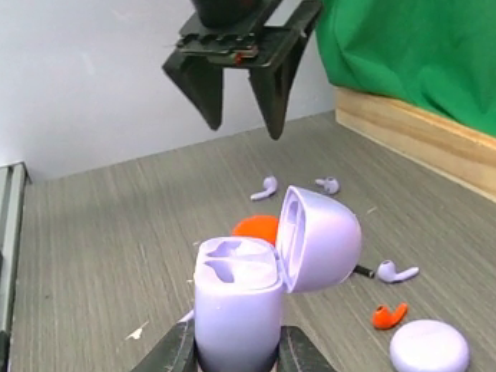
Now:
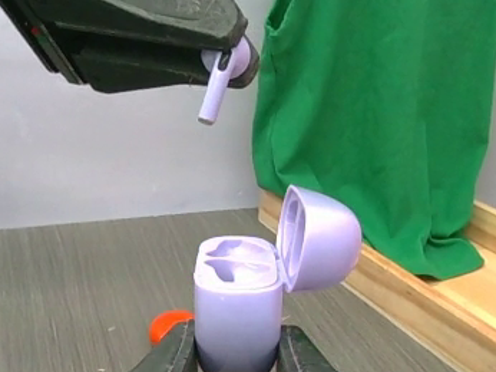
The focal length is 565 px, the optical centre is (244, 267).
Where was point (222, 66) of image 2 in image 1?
moved
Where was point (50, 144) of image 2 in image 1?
[119, 80]
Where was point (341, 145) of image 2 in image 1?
[414, 21]
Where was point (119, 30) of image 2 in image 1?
moved
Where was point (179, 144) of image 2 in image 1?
hidden
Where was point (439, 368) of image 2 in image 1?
out of view
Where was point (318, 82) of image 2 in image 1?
out of view
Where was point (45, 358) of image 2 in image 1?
[136, 277]
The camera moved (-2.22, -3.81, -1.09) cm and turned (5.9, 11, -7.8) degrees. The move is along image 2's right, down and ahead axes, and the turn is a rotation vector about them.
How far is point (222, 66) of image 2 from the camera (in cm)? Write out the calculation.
In image 1: it moved, so can't triangulate
Estimated depth ≈ 17.9 cm
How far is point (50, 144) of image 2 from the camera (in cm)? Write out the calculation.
In image 1: (119, 80)
Lens distortion: small
Corrected for the turn = (119, 80) rotated by (-5.9, -11, 7.8) degrees = (29, 111)
Disparity in y = 111 - 144 = -33 px
Pixels from centre = 111 - 267 = -156 px
Depth = (focal length · move down - pixels from centre · move ahead) / disparity = (565 · (-3.81) - (-156) · (-1.09)) / (-33) = (-2152.65 - 170.04) / (-33) = -2322.69 / (-33) = 70.4 cm
